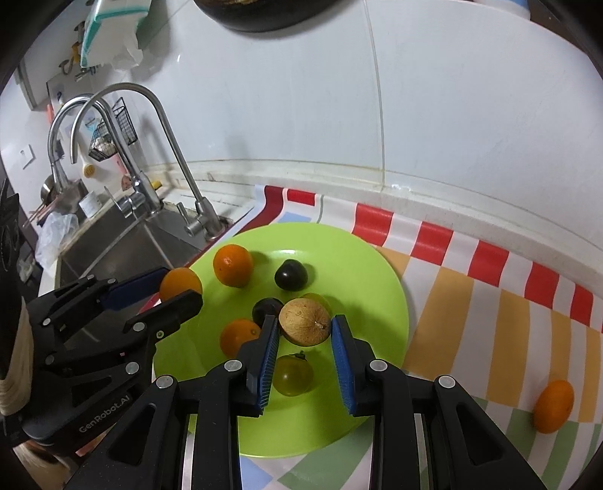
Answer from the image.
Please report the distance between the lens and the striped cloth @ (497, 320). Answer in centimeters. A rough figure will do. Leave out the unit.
14
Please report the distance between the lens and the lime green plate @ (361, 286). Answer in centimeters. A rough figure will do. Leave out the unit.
19
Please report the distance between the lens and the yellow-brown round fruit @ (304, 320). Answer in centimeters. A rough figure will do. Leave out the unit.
11
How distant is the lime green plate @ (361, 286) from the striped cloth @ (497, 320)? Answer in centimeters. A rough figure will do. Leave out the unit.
13
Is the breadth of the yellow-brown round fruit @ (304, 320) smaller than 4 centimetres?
yes
